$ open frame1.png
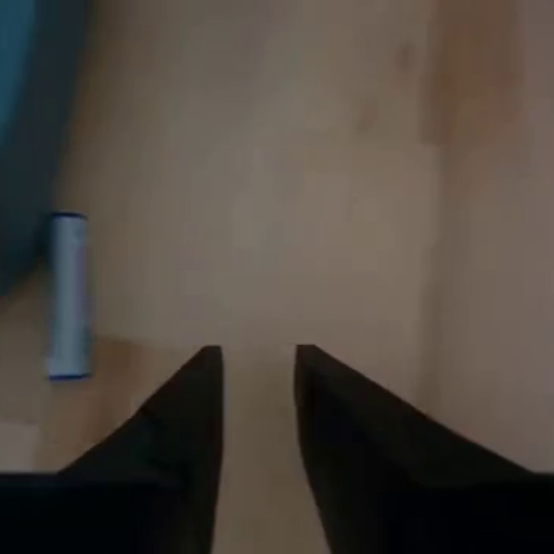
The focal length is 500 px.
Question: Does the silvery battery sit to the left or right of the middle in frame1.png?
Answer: Left

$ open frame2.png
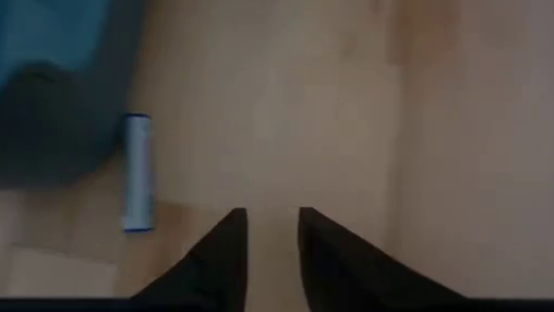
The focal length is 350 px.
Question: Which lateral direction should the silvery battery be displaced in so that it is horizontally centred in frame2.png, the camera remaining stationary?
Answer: Right

